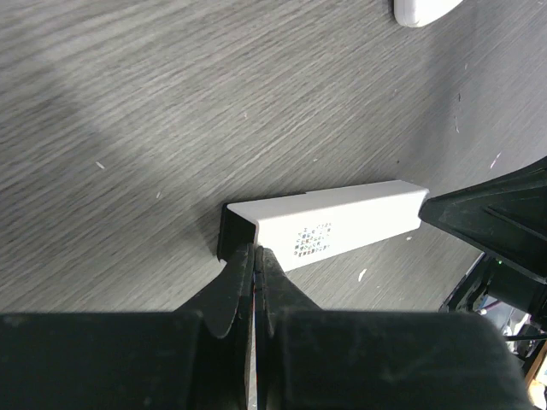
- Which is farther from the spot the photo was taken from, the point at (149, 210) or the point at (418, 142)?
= point at (418, 142)
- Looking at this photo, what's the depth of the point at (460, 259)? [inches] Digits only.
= 17
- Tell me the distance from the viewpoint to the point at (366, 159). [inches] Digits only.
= 9
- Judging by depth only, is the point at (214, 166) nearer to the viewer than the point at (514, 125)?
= Yes.
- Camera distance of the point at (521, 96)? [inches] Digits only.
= 15
